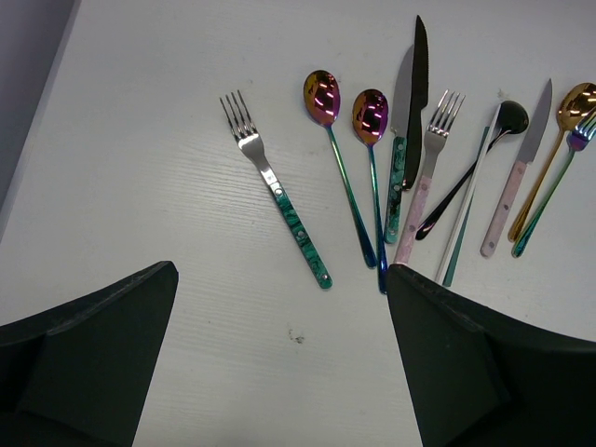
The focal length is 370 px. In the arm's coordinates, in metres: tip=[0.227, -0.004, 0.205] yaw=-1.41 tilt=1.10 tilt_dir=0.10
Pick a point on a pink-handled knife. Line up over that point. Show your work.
Pink-handled knife: at (531, 144)
Going straight down, the gripper lands at: (264, 292)
Gap right in the image ≈ 0.293 m
Gap up in the image ≈ 0.164 m
Image right, in the arm's axes = (cos(yaw), sin(yaw)) = (cos(-1.41), sin(-1.41)) = (0.160, -0.987)
Image up, in the arm's axes = (-sin(yaw), cos(yaw)) = (0.987, 0.160)
Move = gap right × image right + gap up × image up = 0.293 × (0.160, -0.987) + 0.164 × (0.987, 0.160) = (0.209, -0.263) m
New position = tip + move = (0.227, -0.004) + (0.209, -0.263) = (0.436, -0.267) m
Length of the move = √(0.209² + (-0.263)²) = 0.336 m
Lined up already (within 0.02 m)? 0.336 ≥ 0.02, so no
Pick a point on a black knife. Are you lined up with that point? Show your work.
Black knife: at (419, 101)
Going straight down, the gripper lands at: (264, 292)
Gap right in the image ≈ 0.164 m
Gap up in the image ≈ 0.205 m
Image right, in the arm's axes = (cos(yaw), sin(yaw)) = (cos(-1.41), sin(-1.41)) = (0.160, -0.987)
Image up, in the arm's axes = (-sin(yaw), cos(yaw)) = (0.987, 0.160)
Move = gap right × image right + gap up × image up = 0.164 × (0.160, -0.987) + 0.205 × (0.987, 0.160) = (0.229, -0.129) m
New position = tip + move = (0.227, -0.004) + (0.229, -0.129) = (0.456, -0.133) m
Length of the move = √(0.229² + (-0.129)²) = 0.263 m
Lined up (within 0.02 m)? 0.263 ≥ 0.02, so no
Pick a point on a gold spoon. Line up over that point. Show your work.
Gold spoon: at (578, 102)
Going straight down, the gripper lands at: (264, 292)
Gap right in the image ≈ 0.342 m
Gap up in the image ≈ 0.208 m
Image right, in the arm's axes = (cos(yaw), sin(yaw)) = (cos(-1.41), sin(-1.41)) = (0.160, -0.987)
Image up, in the arm's axes = (-sin(yaw), cos(yaw)) = (0.987, 0.160)
Move = gap right × image right + gap up × image up = 0.342 × (0.160, -0.987) + 0.208 × (0.987, 0.160) = (0.260, -0.304) m
New position = tip + move = (0.227, -0.004) + (0.260, -0.304) = (0.487, -0.308) m
Length of the move = √(0.260² + (-0.304)²) = 0.400 m
Lined up already (within 0.02 m)? 0.400 ≥ 0.02, so no
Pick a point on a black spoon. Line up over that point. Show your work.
Black spoon: at (512, 120)
Going straight down, the gripper lands at: (264, 292)
Gap right in the image ≈ 0.266 m
Gap up in the image ≈ 0.187 m
Image right, in the arm's axes = (cos(yaw), sin(yaw)) = (cos(-1.41), sin(-1.41)) = (0.160, -0.987)
Image up, in the arm's axes = (-sin(yaw), cos(yaw)) = (0.987, 0.160)
Move = gap right × image right + gap up × image up = 0.266 × (0.160, -0.987) + 0.187 × (0.987, 0.160) = (0.227, -0.233) m
New position = tip + move = (0.227, -0.004) + (0.227, -0.233) = (0.454, -0.237) m
Length of the move = √(0.227² + (-0.233)²) = 0.325 m
Lined up already (within 0.02 m)? 0.325 ≥ 0.02, so no
